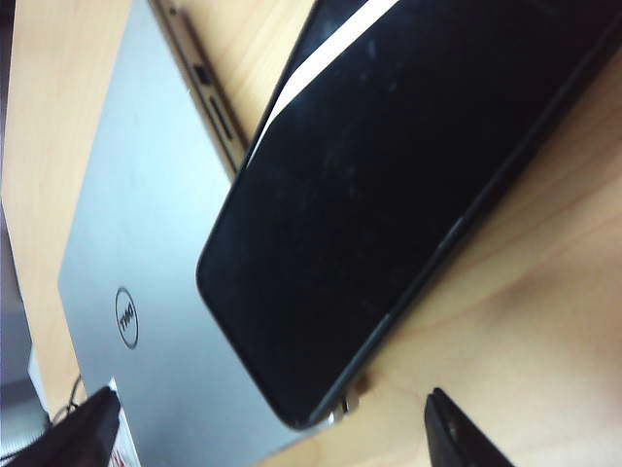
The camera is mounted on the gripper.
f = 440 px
If the Dell logo and the phone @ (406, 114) traded places in a tray, with the Dell logo moving to where the phone is, which way in the image would the Dell logo move, right or left? Format: JSON Answer: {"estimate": "right"}
If a marble started at the silver laptop and rolled straight toward the right edge of the photo, would it cross the photo's centre line? Format: JSON Answer: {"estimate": "yes"}
Would a student be correct in claiming the camera is closer to the phone than to the Dell logo? Format: JSON Answer: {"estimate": "yes"}
If the arm drove the camera straight at either of the phone or the Dell logo at the same speed, which would leave less time to stop before impact? Format: JSON Answer: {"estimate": "the phone"}
Suppose the image is cut down the middle and the two halves trade places. Would the phone then sit in the left-hand half? Format: JSON Answer: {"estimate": "yes"}
From which side should air be blown at the silver laptop to move it toward the photo's middle, left or right? Format: JSON Answer: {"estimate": "left"}
